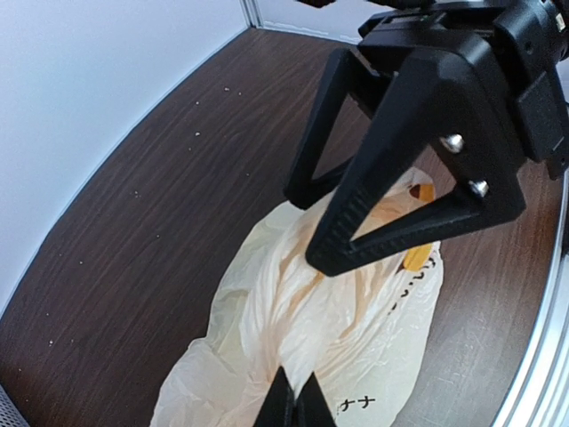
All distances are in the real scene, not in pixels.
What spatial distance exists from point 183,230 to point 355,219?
0.324 metres

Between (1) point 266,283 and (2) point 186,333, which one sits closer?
(1) point 266,283

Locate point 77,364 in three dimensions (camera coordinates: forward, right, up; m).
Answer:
(0.312, -0.299, -0.198)

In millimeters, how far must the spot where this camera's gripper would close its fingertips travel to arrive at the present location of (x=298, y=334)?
15

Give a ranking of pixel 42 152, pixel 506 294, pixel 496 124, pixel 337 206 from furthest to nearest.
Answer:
pixel 42 152
pixel 506 294
pixel 337 206
pixel 496 124

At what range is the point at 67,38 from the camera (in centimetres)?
33.3

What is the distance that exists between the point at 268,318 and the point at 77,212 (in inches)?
19.75

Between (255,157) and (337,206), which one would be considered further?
(255,157)

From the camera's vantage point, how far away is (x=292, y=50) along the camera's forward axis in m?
0.527

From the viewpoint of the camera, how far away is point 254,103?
465 mm

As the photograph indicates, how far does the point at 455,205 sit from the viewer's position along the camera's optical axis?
9.7cm

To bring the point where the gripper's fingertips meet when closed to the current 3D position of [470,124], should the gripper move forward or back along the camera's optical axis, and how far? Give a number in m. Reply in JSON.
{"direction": "back", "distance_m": 0.026}

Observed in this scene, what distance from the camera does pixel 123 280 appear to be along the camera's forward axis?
1.178 ft

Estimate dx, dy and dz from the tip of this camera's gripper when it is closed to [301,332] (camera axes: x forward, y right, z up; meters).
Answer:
(0.004, 0.002, 0.016)

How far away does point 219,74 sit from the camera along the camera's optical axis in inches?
20.88

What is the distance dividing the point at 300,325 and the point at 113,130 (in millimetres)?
569

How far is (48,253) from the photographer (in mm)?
411

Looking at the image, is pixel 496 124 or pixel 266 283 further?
pixel 266 283

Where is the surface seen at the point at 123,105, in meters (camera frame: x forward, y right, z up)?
(0.487, -0.327, 0.227)

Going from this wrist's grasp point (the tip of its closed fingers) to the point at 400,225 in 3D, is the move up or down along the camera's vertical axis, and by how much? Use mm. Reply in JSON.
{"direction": "up", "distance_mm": 52}

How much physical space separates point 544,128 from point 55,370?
1.813 ft

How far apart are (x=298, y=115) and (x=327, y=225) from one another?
373 millimetres

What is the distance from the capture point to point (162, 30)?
472mm

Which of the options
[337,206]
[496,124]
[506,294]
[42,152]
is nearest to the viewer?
[496,124]

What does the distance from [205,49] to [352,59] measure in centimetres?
60.9

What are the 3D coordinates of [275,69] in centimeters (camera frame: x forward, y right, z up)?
(50.3, -3.1, 28.1)

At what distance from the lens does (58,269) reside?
0.391 meters
